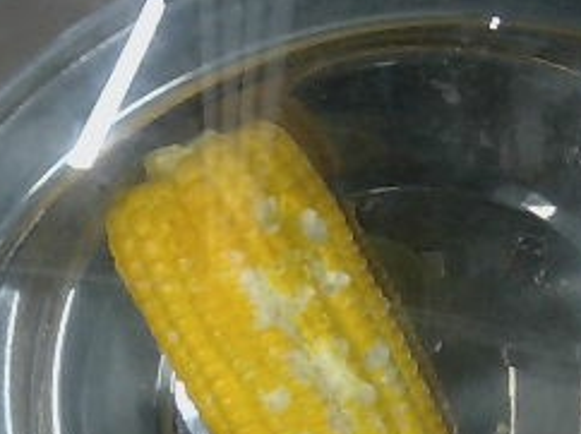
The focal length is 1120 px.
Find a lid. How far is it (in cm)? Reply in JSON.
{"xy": [426, 46], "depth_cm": 21.8}
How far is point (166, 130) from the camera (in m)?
0.225
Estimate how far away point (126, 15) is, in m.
0.203
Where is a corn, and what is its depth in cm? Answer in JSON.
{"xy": [243, 267], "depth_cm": 23.5}
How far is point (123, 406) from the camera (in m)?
0.260
